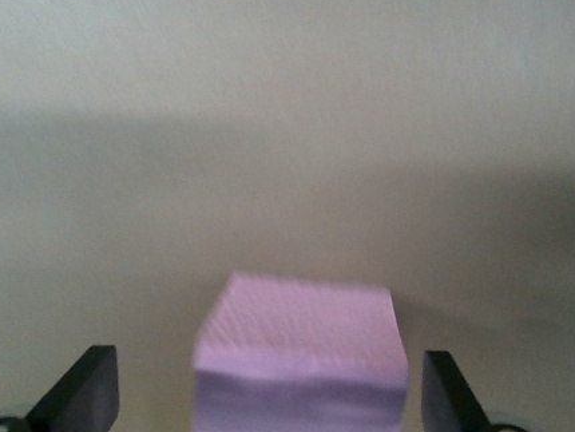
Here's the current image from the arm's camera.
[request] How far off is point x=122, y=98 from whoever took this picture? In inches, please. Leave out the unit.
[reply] 7.4
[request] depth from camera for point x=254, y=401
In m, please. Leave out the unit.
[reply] 0.146
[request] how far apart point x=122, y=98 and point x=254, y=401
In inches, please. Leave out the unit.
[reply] 4.5
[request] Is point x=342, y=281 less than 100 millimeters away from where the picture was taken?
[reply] no
